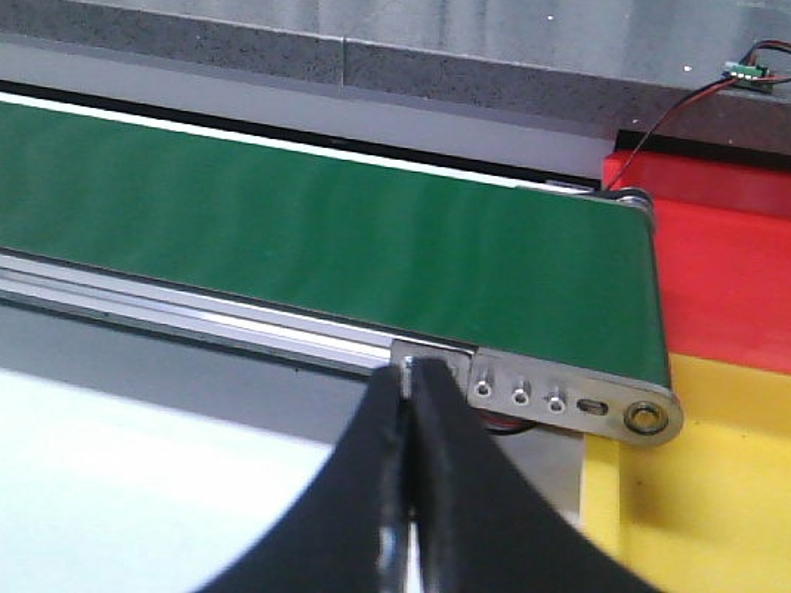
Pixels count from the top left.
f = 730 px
find the forward offset of the yellow tray at (760, 500) from the fingertips along the tool axis
Give it in cm. Tell me briefly.
=> Roughly 16 centimetres ahead of the tips.
Gripper needs to go left or right to reach the yellow tray at (760, 500)? Tell me briefly.
=> Should be right.
wrist camera vertical offset from the gripper axis to the yellow tray at (760, 500)
Give it in cm. Tell me briefly.
=> 16 centimetres down relative to the gripper axis.
